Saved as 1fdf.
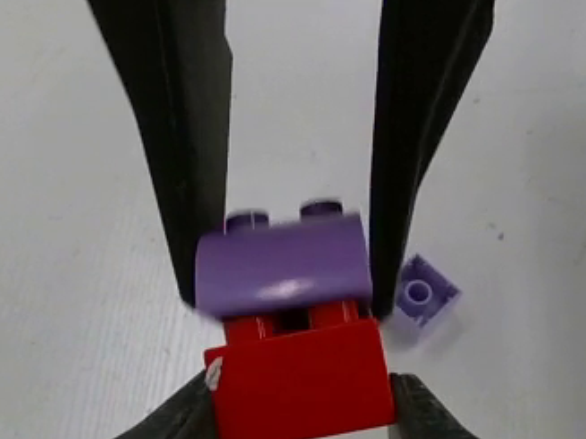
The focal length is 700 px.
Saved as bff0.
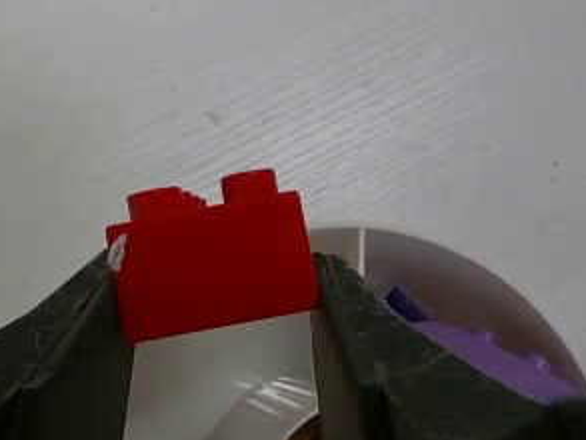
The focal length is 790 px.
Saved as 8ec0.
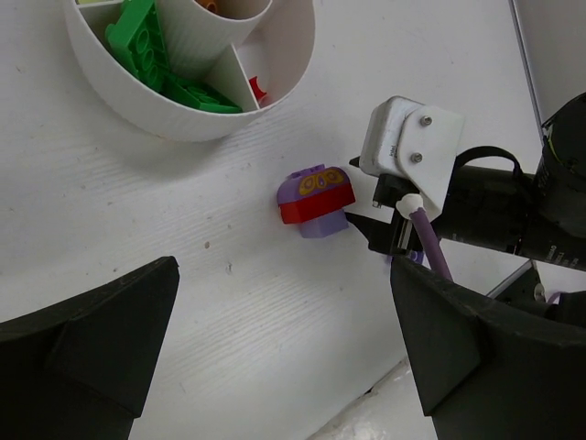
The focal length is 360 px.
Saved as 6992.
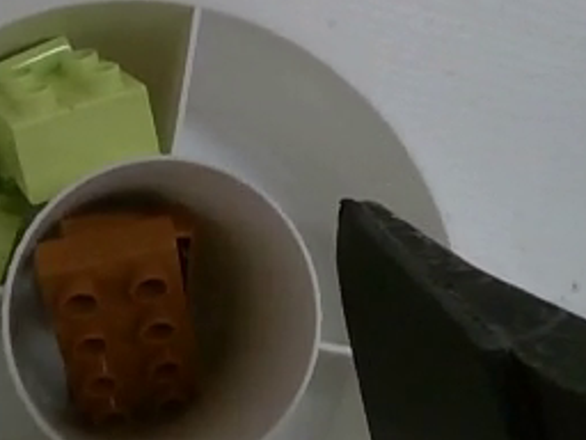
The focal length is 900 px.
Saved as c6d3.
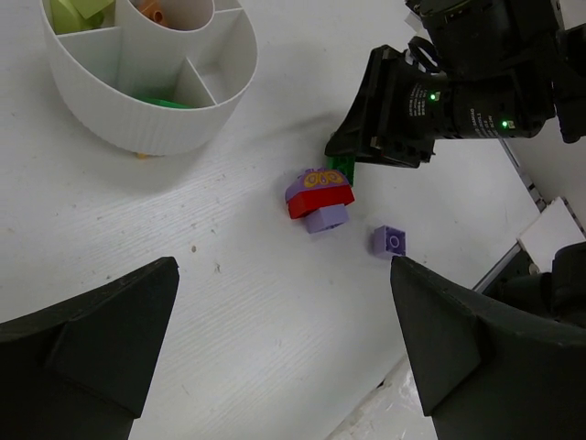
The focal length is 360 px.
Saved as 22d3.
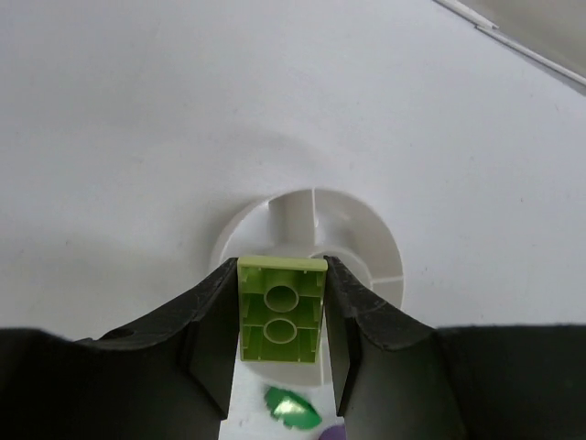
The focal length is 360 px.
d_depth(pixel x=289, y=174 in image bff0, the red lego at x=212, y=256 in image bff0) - 18.8 centimeters
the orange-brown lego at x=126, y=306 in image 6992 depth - 20.5 centimeters
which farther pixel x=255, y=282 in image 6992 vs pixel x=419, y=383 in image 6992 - pixel x=255, y=282 in image 6992
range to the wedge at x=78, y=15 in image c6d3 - 25.6 centimeters
